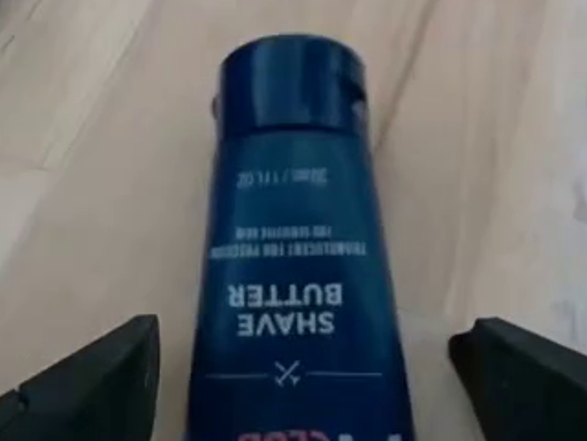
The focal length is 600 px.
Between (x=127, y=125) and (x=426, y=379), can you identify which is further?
(x=127, y=125)

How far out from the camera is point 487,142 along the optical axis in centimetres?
12.4

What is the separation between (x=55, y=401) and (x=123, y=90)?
0.083 m

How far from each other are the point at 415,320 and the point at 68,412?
0.065m

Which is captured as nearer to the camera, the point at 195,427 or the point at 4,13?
the point at 195,427

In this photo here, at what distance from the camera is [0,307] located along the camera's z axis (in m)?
0.114

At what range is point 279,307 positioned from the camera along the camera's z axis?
3.57 inches

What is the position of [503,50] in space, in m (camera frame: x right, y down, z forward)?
(0.045, -0.037, 0.133)

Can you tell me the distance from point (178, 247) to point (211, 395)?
0.037m

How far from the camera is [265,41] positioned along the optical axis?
0.102 meters

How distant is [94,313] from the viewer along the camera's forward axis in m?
0.113

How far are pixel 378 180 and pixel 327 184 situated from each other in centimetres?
2.8

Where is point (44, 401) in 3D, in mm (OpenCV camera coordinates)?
(-30, 22, 68)

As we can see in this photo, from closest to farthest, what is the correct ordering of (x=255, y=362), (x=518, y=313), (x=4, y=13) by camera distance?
(x=255, y=362)
(x=518, y=313)
(x=4, y=13)

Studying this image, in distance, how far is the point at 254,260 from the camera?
0.093 meters

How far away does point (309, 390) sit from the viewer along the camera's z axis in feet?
0.285

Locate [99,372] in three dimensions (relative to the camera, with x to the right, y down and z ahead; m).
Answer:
(-0.026, 0.020, 0.077)

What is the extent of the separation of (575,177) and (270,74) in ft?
0.212

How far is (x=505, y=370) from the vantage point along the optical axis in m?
0.092

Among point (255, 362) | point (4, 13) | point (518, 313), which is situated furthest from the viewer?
point (4, 13)

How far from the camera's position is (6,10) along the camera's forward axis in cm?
14.5

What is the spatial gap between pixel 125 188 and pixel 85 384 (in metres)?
0.058
